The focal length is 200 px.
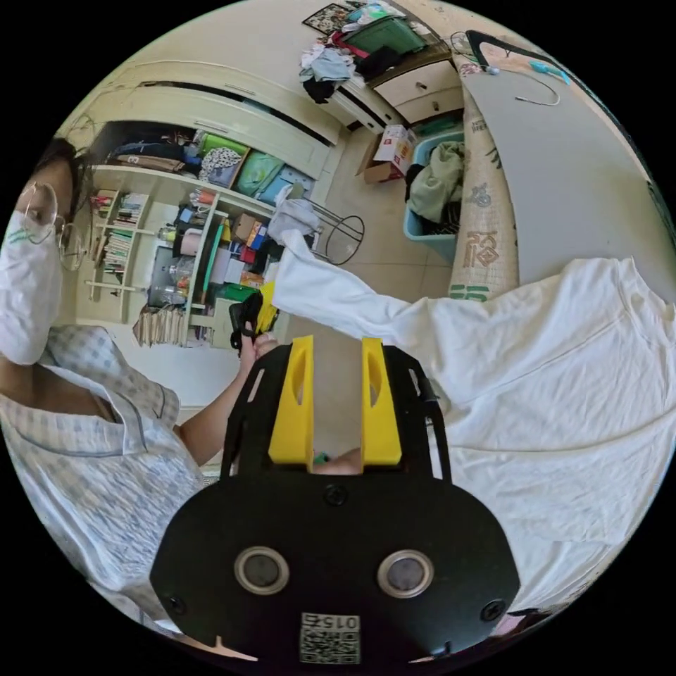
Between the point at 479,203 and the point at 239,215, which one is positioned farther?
the point at 239,215

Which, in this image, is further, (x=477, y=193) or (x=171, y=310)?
(x=171, y=310)

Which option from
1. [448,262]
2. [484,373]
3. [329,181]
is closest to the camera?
[484,373]

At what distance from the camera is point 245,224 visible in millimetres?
1298

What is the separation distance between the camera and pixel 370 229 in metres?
1.131

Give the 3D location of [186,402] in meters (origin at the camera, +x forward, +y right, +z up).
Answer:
(1.677, -1.590, -0.604)

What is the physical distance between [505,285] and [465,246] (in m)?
0.122

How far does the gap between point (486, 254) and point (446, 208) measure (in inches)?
15.33

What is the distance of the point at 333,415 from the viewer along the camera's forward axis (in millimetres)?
1253

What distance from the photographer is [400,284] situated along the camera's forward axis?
3.117 feet

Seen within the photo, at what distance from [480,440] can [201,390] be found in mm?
2266

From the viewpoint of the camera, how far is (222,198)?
1.087m

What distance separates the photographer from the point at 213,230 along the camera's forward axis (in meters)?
1.186

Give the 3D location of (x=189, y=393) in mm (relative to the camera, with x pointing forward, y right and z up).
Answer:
(1682, -1539, -508)

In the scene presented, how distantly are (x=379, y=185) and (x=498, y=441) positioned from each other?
4.984ft

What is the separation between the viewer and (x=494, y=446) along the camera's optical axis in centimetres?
20.6

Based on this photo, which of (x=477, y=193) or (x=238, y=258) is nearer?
(x=477, y=193)

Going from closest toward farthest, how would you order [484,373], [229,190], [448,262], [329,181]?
[484,373], [448,262], [229,190], [329,181]

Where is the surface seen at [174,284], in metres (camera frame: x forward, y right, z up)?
(1.165, -1.251, 0.464)

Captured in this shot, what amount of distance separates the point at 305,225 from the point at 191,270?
997 millimetres

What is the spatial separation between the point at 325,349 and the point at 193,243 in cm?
127.9

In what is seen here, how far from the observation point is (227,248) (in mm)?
1536

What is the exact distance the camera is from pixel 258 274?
1.752 meters
